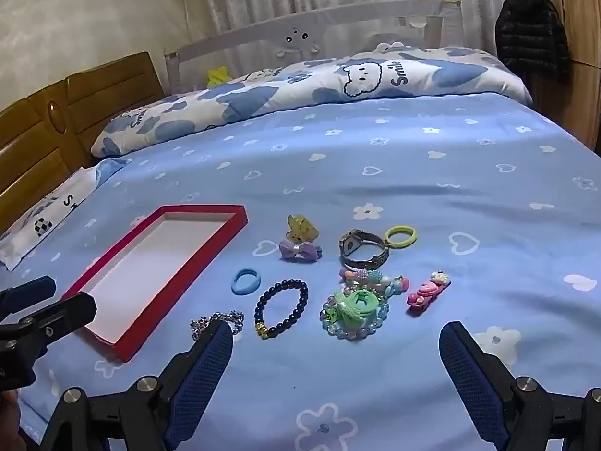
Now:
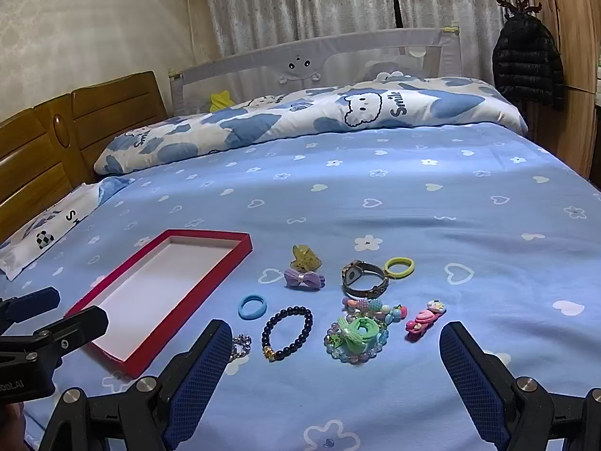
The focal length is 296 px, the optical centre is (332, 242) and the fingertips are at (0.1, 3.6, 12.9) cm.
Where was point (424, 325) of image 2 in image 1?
[427, 298]
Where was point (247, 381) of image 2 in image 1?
[239, 360]
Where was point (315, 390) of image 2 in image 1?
[310, 370]
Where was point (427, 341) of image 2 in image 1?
[430, 316]
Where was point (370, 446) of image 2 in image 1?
[368, 433]
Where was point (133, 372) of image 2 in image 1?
[125, 355]
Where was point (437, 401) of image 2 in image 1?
[440, 384]
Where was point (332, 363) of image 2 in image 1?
[329, 340]
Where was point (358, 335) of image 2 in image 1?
[356, 310]
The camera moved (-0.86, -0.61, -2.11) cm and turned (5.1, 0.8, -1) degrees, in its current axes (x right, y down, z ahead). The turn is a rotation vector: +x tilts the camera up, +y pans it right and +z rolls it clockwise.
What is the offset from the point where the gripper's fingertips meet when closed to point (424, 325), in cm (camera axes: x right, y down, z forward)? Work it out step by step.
Match in image 1: (427, 298)
Lens distortion: small
Corrected for the turn = (427, 298) rotated by (-5.1, -0.8, 1) degrees = (423, 327)
Disparity in y = 327 - 325 = 2 px, too small to triangulate
Depth ~ 27.3 cm
Right of the camera ~ 9.0 cm
Down from the camera ~ 8.1 cm
Offset = (right, down, depth) - fingertips = (9.0, 8.1, 27.3) - (0.1, 3.6, 12.9) = (8.9, 4.5, 14.4) cm
If I closed now, would that point be between the fingertips? no
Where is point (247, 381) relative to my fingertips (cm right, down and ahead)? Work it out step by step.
Match in image 1: (239, 360)
Lens distortion: significant, but it mostly cancels in the depth
Corrected for the turn = (239, 360) rotated by (-5.1, -0.8, 1) degrees = (228, 391)
Disparity in x = 228 - 247 = -19 px
Pixels from centre = 228 - 332 = -104 px
Depth = (focal length * move right - pixels from centre * move ahead) / disparity = (296 * (-0.86) - (-104) * (-2.11)) / (-19) = (-254.56 - 219.44) / (-19) = -474 / (-19) = 24.9 cm
Right of the camera ~ -8.0 cm
Down from the camera ~ 13.1 cm
Offset = (right, down, depth) - fingertips = (-8.0, 13.1, 24.9) - (0.1, 3.6, 12.9) = (-8.1, 9.5, 12.0) cm
If I closed now, would that point be between the fingertips? no
